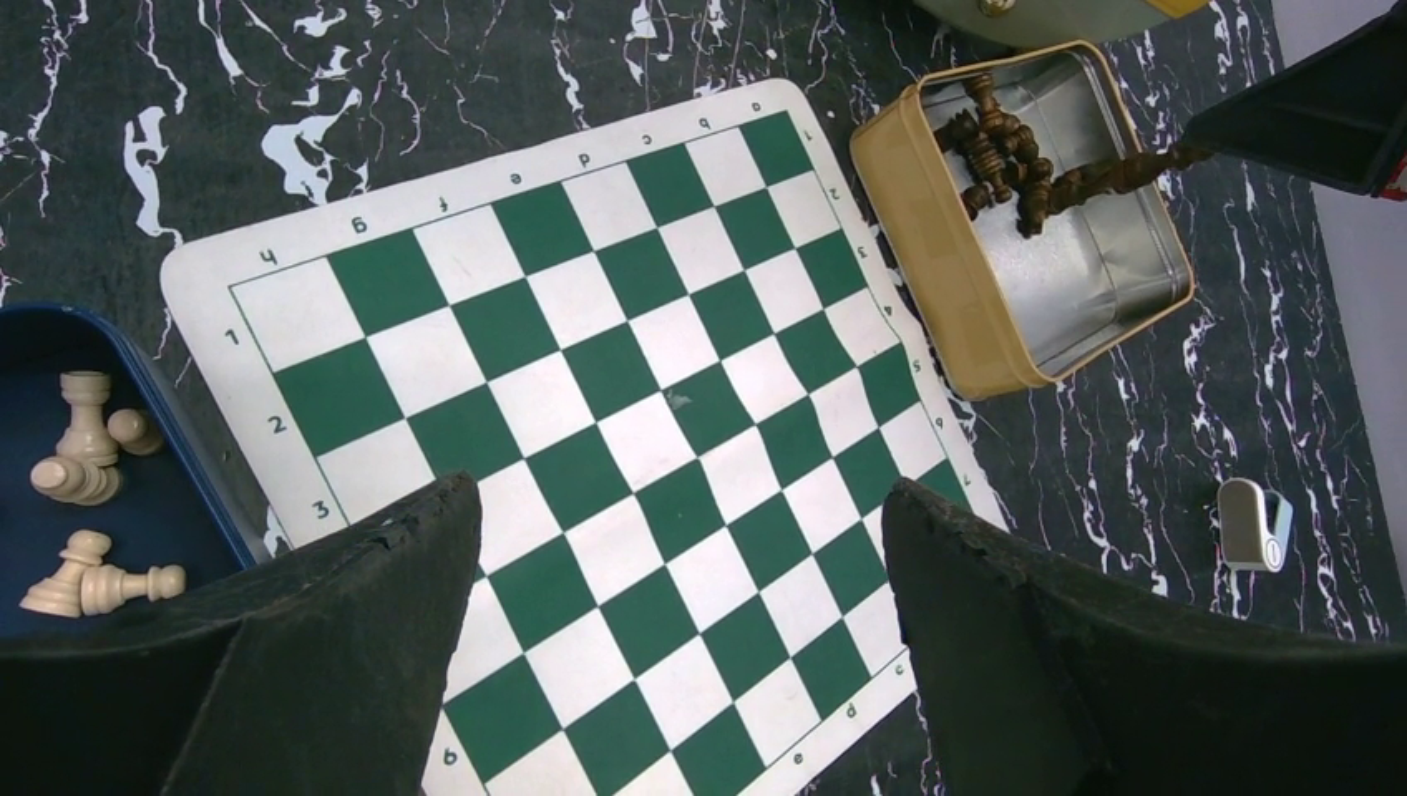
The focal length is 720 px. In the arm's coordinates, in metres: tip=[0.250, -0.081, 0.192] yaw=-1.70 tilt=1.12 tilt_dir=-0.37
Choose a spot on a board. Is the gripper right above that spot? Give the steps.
Board: at (593, 319)
Where the gripper would land: (500, 517)
Offset right in the image ≈ 0.038 m
Offset up in the image ≈ 0.093 m
Image right, in the arm's axes = (cos(yaw), sin(yaw)) = (cos(-1.70), sin(-1.70)) = (-0.129, -0.992)
Image up, in the arm's axes = (-sin(yaw), cos(yaw)) = (0.992, -0.129)
Move = offset right × image right + offset up × image up = 0.038 × (-0.129, -0.992) + 0.093 × (0.992, -0.129) = (0.087, -0.050) m
New position = tip + move = (0.250, -0.081) + (0.087, -0.050) = (0.337, -0.131) m
Length of the move = √(0.087² + (-0.050)²) = 0.100 m
Lined up (within 0.02 m)? 0.100 ≥ 0.02, so no
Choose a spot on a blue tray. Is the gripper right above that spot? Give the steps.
Blue tray: at (168, 521)
Where the gripper would land: (500, 517)
Offset right in the image ≈ -0.118 m
Offset up in the image ≈ -0.004 m
Image right, in the arm's axes = (cos(yaw), sin(yaw)) = (cos(-1.70), sin(-1.70)) = (-0.129, -0.992)
Image up, in the arm's axes = (-sin(yaw), cos(yaw)) = (0.992, -0.129)
Move = offset right × image right + offset up × image up = -0.118 × (-0.129, -0.992) + (-0.004) × (0.992, -0.129) = (0.011, 0.118) m
New position = tip + move = (0.250, -0.081) + (0.011, 0.118) = (0.261, 0.037) m
Length of the move = √(0.011² + 0.118²) = 0.119 m
Lined up (within 0.02 m)? 0.119 ≥ 0.02, so no
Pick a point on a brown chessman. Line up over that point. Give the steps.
Brown chessman: at (984, 199)
Where the gripper would land: (500, 517)
Offset right in the image ≈ 0.292 m
Offset up in the image ≈ 0.204 m
Image right, in the arm's axes = (cos(yaw), sin(yaw)) = (cos(-1.70), sin(-1.70)) = (-0.129, -0.992)
Image up, in the arm's axes = (-sin(yaw), cos(yaw)) = (0.992, -0.129)
Move = offset right × image right + offset up × image up = 0.292 × (-0.129, -0.992) + 0.204 × (0.992, -0.129) = (0.165, -0.316) m
New position = tip + move = (0.250, -0.081) + (0.165, -0.316) = (0.415, -0.397) m
Length of the move = √(0.165² + (-0.316)²) = 0.356 m
Lined up before moving (within 0.02 m)? 0.356 ≥ 0.02, so no
